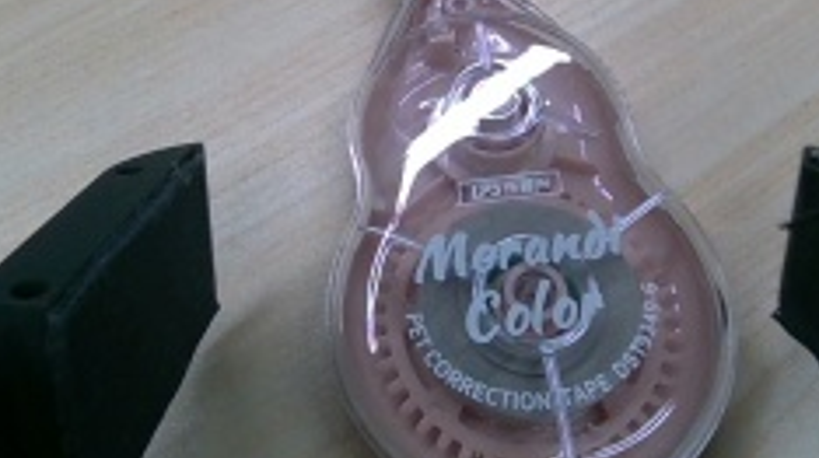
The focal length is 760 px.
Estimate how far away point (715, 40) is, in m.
0.13
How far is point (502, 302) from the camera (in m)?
0.10
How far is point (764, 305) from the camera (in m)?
0.11
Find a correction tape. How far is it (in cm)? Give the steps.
Pixel: (533, 333)
Opposite edges: (358, 210), (712, 255)
Apparent size = sqrt((712 - 358)^2 + (255 - 210)^2) = 357 px
Actual size: about 4.7 cm
Distance = focal length * actual size / apparent size = 760 * 4.7 / 357 = 10.0 cm
